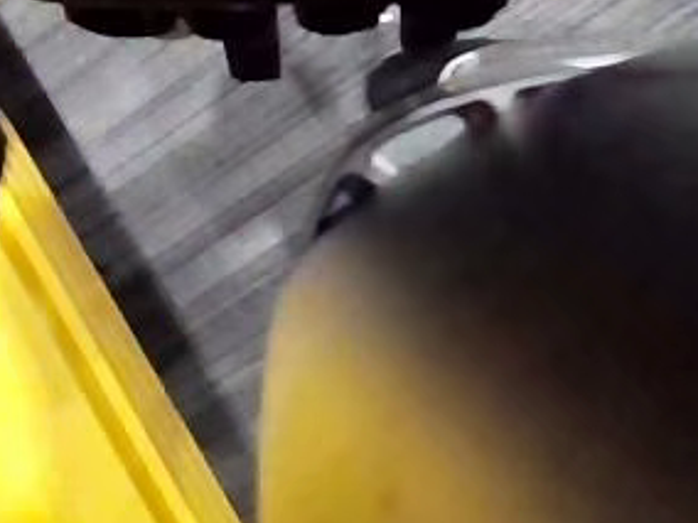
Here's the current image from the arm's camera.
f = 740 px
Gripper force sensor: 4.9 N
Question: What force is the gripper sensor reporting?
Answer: 4.9 N

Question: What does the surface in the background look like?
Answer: It is grey with diagonal streaks, like a wood-look floor.

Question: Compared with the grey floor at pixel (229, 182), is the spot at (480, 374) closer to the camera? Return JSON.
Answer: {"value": true}

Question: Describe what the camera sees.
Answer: A large, blurry object, dark in the upper part and yellow lower down, fills much of the right side. A bright yellow edge or panel runs diagonally along the left. Behind them is a grey, streaked surface, and dark shapes stick in from the top.

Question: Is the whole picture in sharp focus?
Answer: No, the picture is soft, and the big object on the right is especially blurry.

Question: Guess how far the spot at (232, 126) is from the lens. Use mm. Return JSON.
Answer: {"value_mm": 686}

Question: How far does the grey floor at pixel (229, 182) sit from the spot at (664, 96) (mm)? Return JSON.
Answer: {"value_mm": 605}

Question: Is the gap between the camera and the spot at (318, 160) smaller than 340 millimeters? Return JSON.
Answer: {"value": false}

